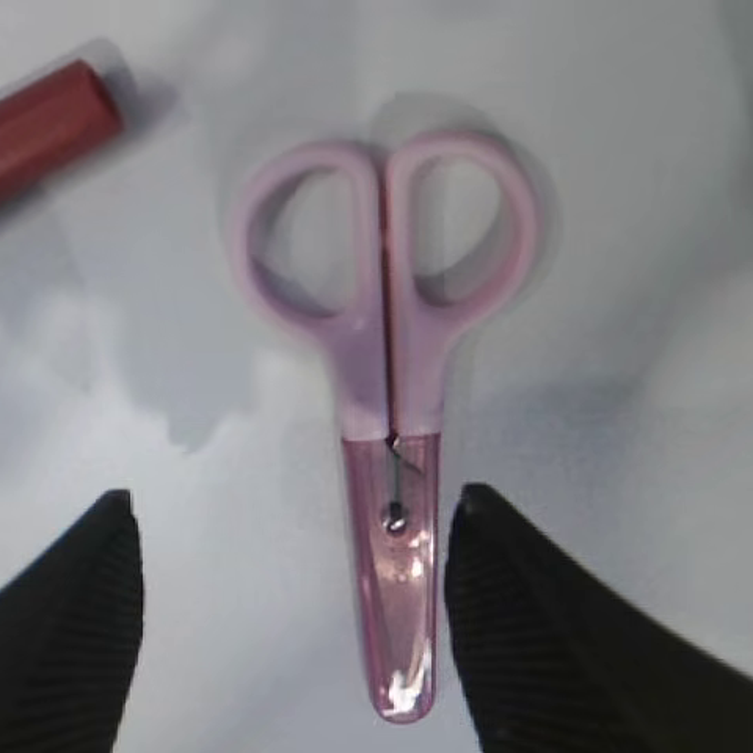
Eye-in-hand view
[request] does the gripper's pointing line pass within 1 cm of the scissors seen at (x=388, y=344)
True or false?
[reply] False
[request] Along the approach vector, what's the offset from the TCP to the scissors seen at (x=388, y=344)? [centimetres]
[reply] 3.0 cm along the approach axis.
